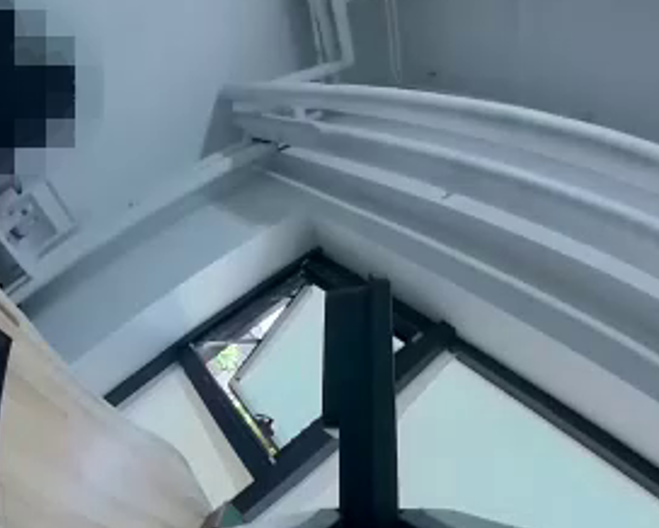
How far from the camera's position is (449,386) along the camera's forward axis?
1283 millimetres

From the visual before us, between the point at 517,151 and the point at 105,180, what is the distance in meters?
2.367

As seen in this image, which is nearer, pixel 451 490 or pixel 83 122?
pixel 451 490

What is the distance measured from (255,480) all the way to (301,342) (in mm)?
891

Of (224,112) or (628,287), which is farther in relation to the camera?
(224,112)

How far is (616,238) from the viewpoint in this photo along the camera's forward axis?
0.875 m

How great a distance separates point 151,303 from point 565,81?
99.44 inches

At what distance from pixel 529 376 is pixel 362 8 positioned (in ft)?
8.788

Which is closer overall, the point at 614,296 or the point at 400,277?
the point at 614,296

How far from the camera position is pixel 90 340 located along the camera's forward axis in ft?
5.109

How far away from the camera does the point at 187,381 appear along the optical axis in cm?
164.3

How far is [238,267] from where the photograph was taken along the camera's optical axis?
1835mm

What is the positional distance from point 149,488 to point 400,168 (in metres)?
1.372

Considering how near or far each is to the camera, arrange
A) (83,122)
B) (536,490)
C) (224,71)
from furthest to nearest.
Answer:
(224,71)
(83,122)
(536,490)

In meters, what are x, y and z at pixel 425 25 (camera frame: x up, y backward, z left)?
(1.731, -2.428, -0.630)

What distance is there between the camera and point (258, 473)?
1.159 meters

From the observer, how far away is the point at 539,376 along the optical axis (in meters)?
1.104

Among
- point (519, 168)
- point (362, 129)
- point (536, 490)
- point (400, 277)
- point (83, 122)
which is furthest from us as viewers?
point (83, 122)

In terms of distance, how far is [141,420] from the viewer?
5.038 ft

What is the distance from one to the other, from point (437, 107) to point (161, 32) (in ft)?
6.395

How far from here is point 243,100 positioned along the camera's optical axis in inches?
93.87

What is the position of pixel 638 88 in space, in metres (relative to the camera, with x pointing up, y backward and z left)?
(1.023, -1.524, -1.581)

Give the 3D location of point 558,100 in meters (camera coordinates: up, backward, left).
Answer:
(1.046, -1.940, -1.334)
